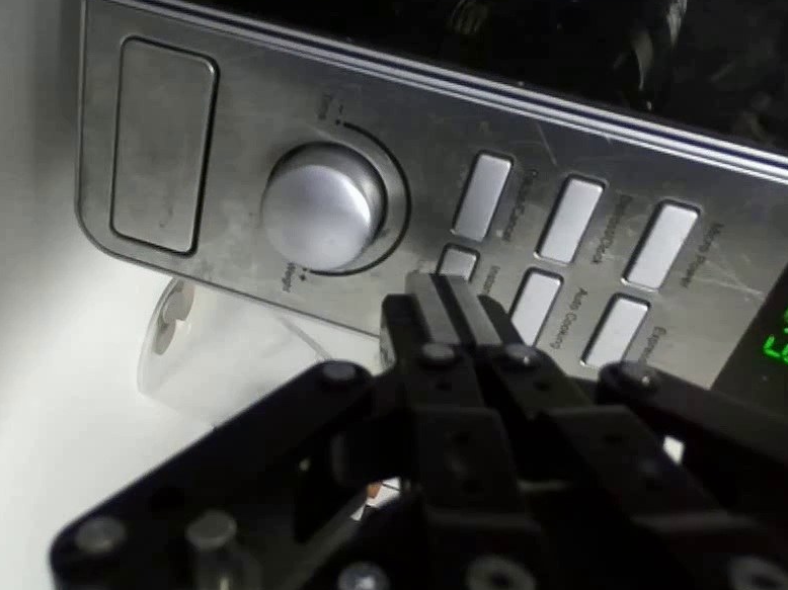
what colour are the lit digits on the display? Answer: Green
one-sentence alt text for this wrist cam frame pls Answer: A black robot gripper reaches toward the buttons on a microwave control panel.
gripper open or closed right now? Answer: Closed
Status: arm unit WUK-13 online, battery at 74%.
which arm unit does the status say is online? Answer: WUK-13
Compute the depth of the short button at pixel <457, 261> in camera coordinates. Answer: About 185 mm.
